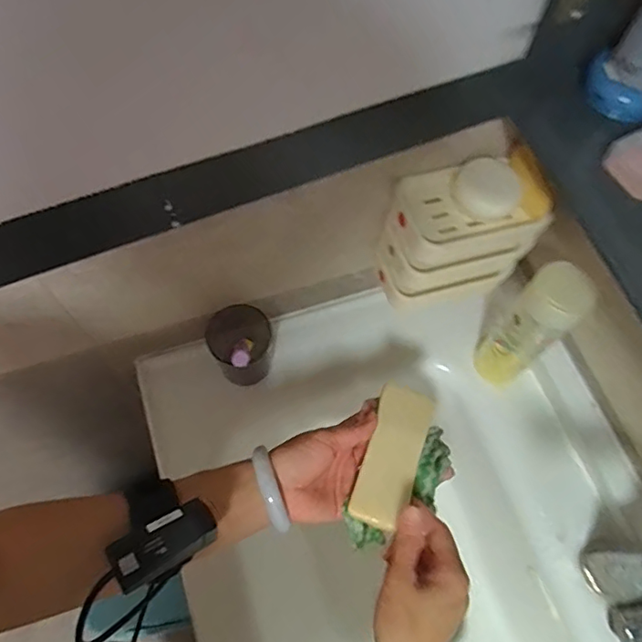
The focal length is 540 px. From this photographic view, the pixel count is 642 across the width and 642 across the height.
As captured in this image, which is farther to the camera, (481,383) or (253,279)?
(481,383)

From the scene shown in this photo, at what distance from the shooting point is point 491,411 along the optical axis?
2.200ft

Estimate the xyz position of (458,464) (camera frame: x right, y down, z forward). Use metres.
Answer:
(0.169, 0.177, 0.668)

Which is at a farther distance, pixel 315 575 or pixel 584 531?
pixel 315 575

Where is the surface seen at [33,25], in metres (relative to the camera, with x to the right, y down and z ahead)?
(-0.128, -0.131, 0.241)

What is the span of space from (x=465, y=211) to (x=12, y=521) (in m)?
0.452

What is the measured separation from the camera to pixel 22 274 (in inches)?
13.06

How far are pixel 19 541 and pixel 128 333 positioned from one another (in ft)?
0.941

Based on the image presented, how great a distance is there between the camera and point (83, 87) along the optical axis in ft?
1.001

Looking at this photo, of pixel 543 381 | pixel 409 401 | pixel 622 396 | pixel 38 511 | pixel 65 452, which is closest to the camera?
pixel 38 511

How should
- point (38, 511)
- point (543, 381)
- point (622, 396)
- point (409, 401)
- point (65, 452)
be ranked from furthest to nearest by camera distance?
point (65, 452) > point (543, 381) > point (622, 396) > point (409, 401) > point (38, 511)

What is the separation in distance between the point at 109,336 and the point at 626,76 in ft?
1.763

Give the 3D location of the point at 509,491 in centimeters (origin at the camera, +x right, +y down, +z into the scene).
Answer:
(22.3, 20.1, 64.3)

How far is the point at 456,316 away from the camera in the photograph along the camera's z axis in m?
0.692

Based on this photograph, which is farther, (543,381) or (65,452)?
(65,452)

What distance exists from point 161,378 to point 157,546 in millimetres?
326

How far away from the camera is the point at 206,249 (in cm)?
52.6

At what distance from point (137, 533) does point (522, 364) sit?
0.450m

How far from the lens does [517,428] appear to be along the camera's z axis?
0.661 meters

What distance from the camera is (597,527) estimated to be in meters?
0.615

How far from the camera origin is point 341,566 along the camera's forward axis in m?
0.779

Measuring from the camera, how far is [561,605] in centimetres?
59.3

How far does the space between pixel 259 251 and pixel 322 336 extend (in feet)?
0.606
